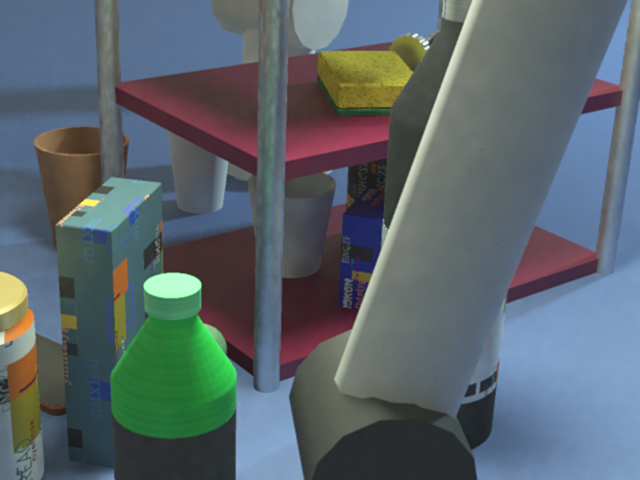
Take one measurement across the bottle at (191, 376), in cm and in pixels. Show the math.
Actual size ~ 6.7 cm
Endpoints: (111, 376), (236, 376)
Size in pixels = 236 - 111 = 125 px
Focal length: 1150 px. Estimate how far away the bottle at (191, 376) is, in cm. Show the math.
Depth = focal length * actual size / size in pixels = 1150 * 6.7 / 125 = 61.6 cm
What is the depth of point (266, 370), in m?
0.858
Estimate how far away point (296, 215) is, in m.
0.987
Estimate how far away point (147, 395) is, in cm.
60.4
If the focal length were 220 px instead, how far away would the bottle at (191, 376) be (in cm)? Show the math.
Depth = focal length * actual size / size in pixels = 220 * 6.7 / 125 = 11.8 cm
